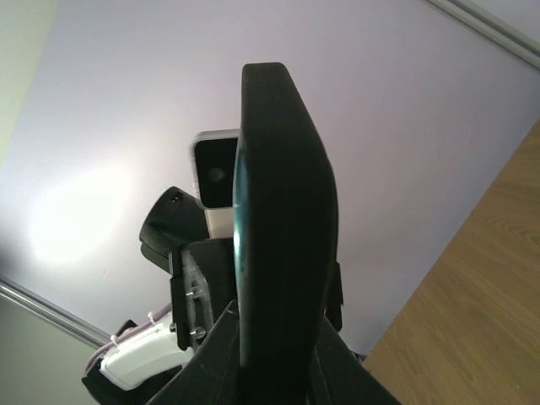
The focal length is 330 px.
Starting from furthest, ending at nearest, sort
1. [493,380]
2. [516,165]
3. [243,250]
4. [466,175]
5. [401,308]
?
1. [401,308]
2. [466,175]
3. [516,165]
4. [493,380]
5. [243,250]

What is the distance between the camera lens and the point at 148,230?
26.8cm

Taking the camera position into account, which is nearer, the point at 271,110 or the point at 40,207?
the point at 271,110

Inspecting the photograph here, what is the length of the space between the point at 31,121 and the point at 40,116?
24mm

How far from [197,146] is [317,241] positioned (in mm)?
147

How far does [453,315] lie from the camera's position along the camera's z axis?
1.763ft

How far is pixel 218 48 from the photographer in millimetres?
666

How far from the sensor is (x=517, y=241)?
49.5cm

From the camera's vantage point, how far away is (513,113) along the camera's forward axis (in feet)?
2.13

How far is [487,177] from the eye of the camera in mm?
677

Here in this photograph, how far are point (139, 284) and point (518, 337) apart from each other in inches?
28.57

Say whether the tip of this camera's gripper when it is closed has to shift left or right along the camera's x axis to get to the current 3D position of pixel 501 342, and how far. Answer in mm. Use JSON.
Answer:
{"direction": "right", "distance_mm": 303}

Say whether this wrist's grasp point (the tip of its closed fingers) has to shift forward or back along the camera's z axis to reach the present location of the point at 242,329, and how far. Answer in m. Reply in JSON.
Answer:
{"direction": "back", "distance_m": 0.039}

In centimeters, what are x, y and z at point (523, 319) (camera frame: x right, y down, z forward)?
(32.4, 14.9, 42.0)

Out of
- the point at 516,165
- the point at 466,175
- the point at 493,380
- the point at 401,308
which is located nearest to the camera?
the point at 493,380

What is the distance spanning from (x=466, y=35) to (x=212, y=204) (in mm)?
684

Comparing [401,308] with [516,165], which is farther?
[401,308]

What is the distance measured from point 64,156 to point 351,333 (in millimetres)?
770

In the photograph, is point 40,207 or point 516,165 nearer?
point 516,165

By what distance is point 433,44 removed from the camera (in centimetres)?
63.9

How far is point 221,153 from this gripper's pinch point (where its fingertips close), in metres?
0.11

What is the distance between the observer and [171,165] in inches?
28.23

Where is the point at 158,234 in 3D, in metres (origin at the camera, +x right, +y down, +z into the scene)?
(-0.091, 0.025, 0.267)

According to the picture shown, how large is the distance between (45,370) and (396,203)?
0.97 m

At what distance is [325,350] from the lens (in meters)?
0.06

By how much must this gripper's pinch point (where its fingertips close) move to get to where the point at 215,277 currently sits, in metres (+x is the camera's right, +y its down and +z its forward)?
(-0.026, 0.001, 0.057)

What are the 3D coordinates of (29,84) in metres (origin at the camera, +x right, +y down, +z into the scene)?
(-0.523, -0.258, 0.707)
